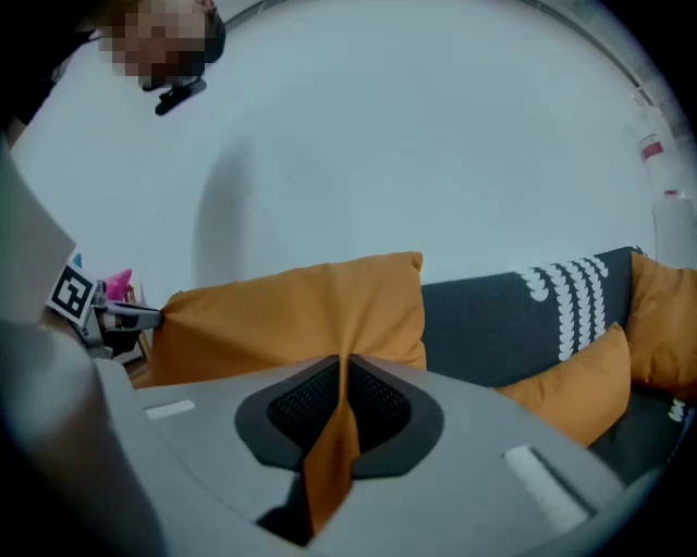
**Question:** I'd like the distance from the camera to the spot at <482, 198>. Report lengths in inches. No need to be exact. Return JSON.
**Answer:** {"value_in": 10}

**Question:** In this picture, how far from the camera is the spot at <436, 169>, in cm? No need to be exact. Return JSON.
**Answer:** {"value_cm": 26}

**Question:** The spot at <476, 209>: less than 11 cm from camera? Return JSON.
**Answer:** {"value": false}

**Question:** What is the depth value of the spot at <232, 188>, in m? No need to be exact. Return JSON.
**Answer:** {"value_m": 0.37}

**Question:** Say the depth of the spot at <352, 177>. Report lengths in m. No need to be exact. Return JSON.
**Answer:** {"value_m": 0.30}

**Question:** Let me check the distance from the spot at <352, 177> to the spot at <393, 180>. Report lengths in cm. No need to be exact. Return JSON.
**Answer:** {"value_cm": 8}

